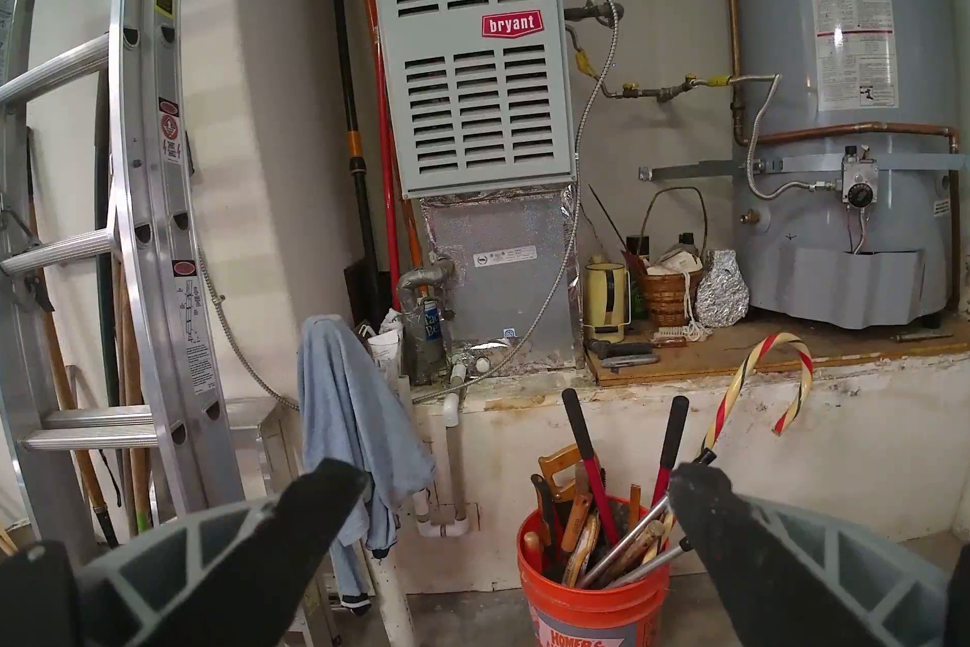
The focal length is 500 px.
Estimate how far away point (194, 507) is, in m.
0.709
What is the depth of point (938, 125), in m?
1.015
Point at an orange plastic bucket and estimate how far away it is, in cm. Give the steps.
Location: (583, 625)
Endpoints: (521, 583), (660, 610)
Size in the image = sqrt((660 - 521)^2 + (610 - 583)^2) = 142 px
Actual size: about 27.1 cm
Distance = focal length * actual size / size in the image = 500 * 27.1 / 142 = 95.4 cm
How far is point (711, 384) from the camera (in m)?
1.100
